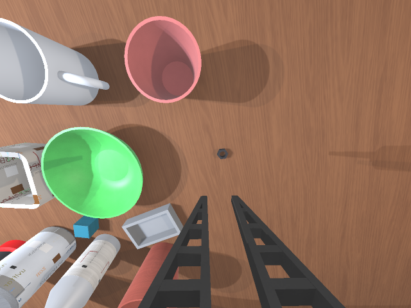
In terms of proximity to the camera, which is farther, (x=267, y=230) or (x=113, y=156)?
(x=113, y=156)

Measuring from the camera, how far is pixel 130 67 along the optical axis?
151mm

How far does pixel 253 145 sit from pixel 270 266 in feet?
0.93

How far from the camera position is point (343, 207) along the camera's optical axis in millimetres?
292

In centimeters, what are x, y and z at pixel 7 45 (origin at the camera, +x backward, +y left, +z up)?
(-17.3, 22.7, 12.5)

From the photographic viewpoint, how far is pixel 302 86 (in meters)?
0.23

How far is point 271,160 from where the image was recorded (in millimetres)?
265

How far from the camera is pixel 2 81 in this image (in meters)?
0.17

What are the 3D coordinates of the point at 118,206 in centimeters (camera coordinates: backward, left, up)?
(-25.2, 14.7, -8.8)

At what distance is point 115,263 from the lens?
13.11 inches

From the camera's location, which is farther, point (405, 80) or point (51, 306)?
point (405, 80)

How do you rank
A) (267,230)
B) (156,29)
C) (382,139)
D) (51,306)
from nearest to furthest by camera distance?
(267,230) < (156,29) < (51,306) < (382,139)

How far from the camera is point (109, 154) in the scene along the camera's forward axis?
258 millimetres

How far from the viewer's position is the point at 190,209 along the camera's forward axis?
11.56 inches

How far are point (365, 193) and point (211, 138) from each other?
31.0cm

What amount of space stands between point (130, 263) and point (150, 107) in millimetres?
341

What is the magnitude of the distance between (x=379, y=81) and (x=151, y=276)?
0.47 m
